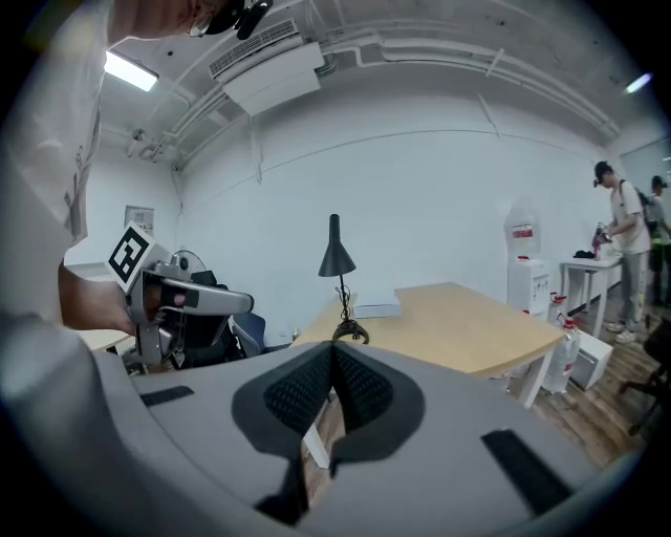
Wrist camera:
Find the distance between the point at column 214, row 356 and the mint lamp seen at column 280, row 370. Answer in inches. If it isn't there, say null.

null

distance from camera to the lamp seen at column 336, row 257, in inches? If it isn't there, say null.

Approximately 21.8 in

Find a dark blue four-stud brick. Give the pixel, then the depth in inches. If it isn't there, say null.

null

